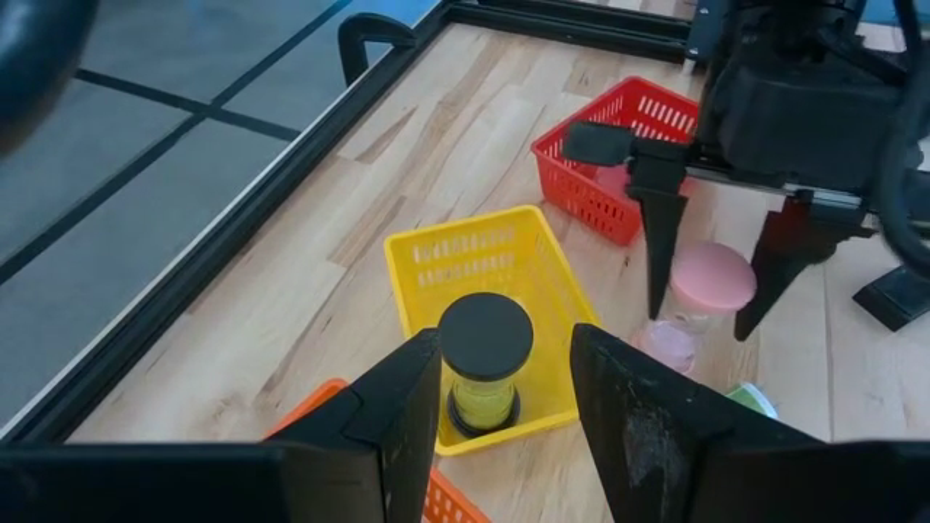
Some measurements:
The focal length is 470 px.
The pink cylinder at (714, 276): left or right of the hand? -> right
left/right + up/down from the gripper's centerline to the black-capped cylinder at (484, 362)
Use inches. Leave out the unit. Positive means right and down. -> (-0.1, 2.4)
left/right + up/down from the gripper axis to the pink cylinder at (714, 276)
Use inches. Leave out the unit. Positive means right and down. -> (4.7, 1.3)
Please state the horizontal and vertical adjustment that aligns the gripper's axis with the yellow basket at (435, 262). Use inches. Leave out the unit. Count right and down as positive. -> (-1.4, 2.3)
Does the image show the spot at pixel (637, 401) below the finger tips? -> yes
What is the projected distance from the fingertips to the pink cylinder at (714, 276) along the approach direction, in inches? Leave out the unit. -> 5.3
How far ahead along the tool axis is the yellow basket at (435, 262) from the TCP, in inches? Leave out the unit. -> 9.0
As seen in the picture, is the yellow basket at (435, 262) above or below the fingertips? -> above
